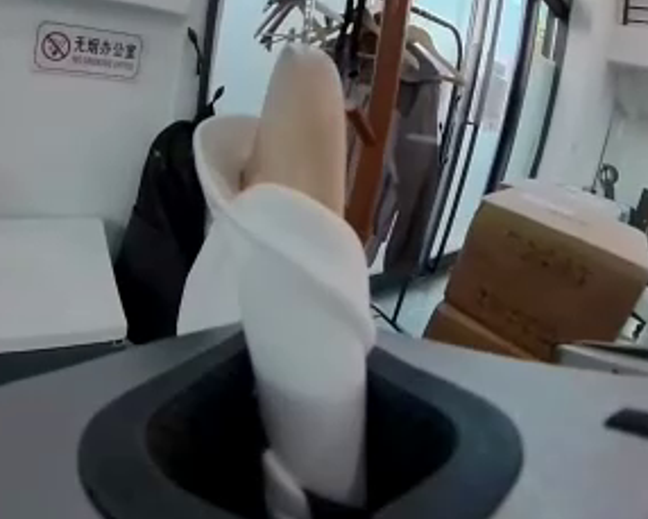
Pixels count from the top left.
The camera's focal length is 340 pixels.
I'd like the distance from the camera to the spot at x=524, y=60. I'd estimate 2298 mm.
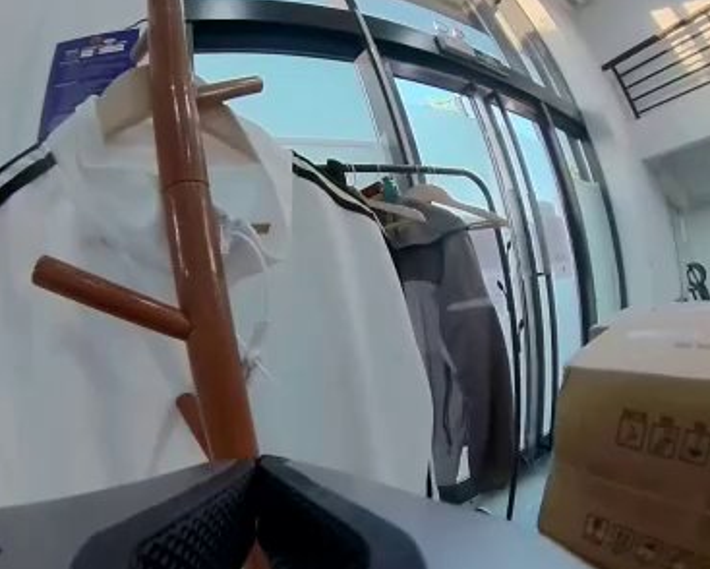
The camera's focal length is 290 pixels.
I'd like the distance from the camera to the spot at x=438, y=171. I'd estimate 979 mm.
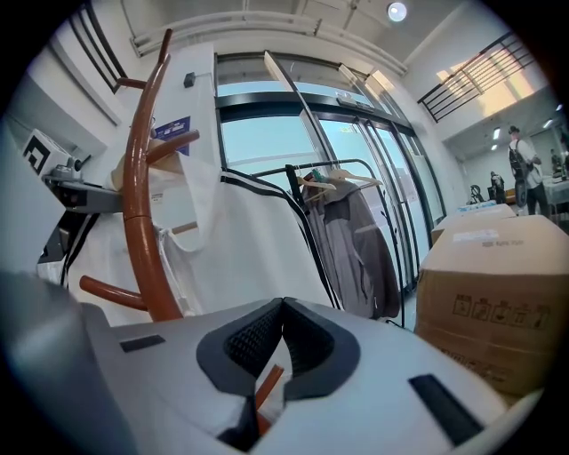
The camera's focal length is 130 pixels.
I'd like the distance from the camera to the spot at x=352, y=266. I'd estimate 637 mm.
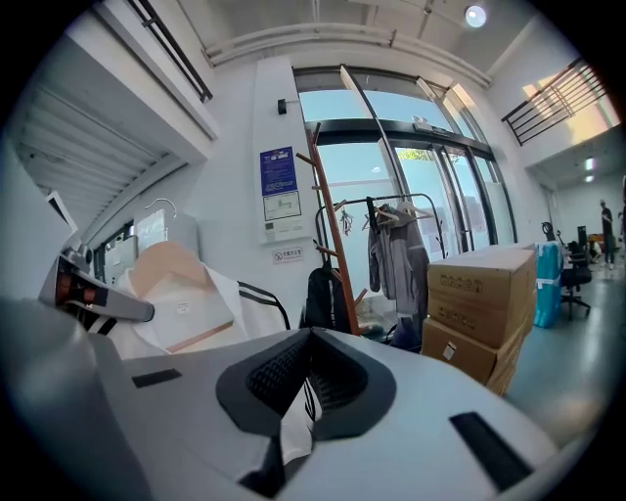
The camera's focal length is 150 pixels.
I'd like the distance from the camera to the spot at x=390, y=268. I'd estimate 1101 mm.
